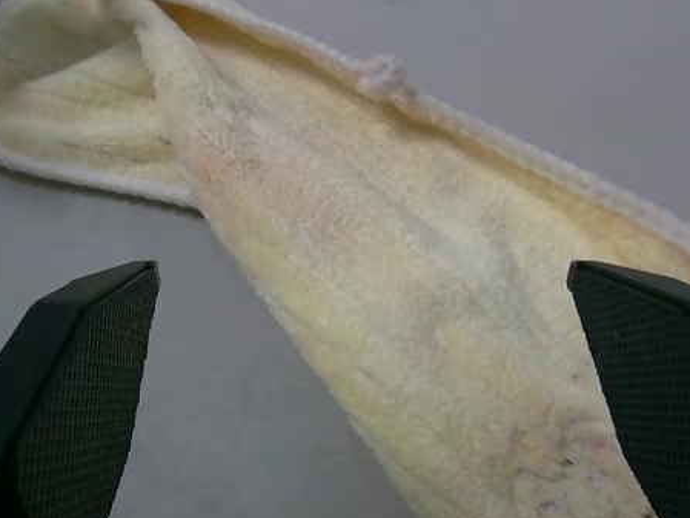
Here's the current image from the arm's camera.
Q: Looking at this photo, what's the depth of the surface at (260, 252)?
Options: 222 millimeters | 357 millimeters
A: 222 millimeters
Q: Camera distance of the surface at (569, 355)?
Options: 98 millimeters | 884 millimeters | 204 millimeters | 425 millimeters
A: 204 millimeters
Q: How much more depth does the surface at (321, 54) have than the surface at (116, 252)?
Options: 83 millimeters | 49 millimeters
A: 49 millimeters
